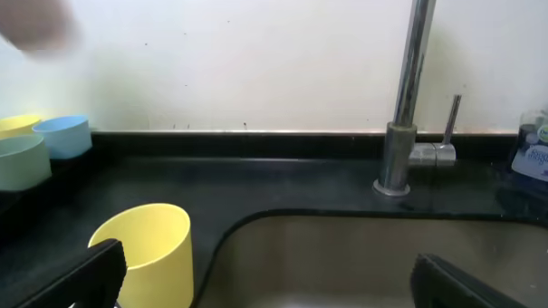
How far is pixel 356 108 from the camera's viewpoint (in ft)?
1.455

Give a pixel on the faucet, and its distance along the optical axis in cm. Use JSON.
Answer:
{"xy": [409, 91], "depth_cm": 32.5}

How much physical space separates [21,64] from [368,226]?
1.842 feet

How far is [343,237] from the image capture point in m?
0.302

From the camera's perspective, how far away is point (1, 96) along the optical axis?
482 millimetres

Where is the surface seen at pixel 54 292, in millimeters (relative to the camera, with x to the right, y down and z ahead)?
(-50, 31, 65)

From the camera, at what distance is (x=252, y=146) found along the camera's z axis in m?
0.461

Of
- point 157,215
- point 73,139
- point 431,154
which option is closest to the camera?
point 157,215

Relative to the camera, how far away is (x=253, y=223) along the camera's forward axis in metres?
0.326

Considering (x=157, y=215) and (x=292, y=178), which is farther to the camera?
(x=292, y=178)

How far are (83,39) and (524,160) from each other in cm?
62.7

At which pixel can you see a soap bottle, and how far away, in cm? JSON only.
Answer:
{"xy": [540, 147], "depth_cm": 35.2}

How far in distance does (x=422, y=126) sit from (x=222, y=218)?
12.50 inches

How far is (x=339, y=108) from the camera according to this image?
0.446 meters

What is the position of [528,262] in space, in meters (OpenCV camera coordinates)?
(0.231, 0.098, 0.268)

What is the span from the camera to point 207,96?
45.5 centimetres

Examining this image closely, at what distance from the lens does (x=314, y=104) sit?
446 millimetres

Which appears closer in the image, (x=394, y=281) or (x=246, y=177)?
(x=394, y=281)

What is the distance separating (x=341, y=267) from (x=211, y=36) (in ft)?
1.129
